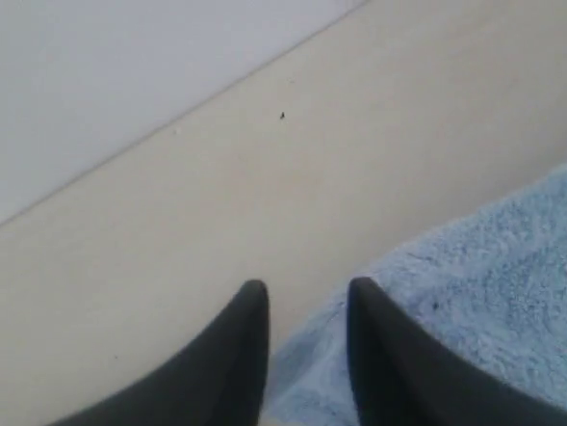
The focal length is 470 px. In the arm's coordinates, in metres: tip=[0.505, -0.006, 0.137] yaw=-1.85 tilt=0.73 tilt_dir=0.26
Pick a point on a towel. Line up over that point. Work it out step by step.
Towel: pixel (502, 290)
Where the gripper would land: (431, 334)
Error right in the picture: about 0.037 m
Error up in the picture: about 0.022 m
Picture right, in the arm's axes = (cos(yaw), sin(yaw)) = (cos(-1.85), sin(-1.85)) = (-0.276, -0.961)
Picture up, in the arm's axes = (-sin(yaw), cos(yaw)) = (0.961, -0.276)
Move = error right * picture right + error up * picture up = 0.037 * (-0.276, -0.961) + 0.022 * (0.961, -0.276) = (0.011, -0.042) m
Target = tip + move = (0.505, -0.006) + (0.011, -0.042) = (0.516, -0.048) m
Distance to move = sqrt(0.011^2 + (-0.042)^2) = 0.043 m
Lined up before moving (within 0.02 m)? 0.043 >= 0.02, so no
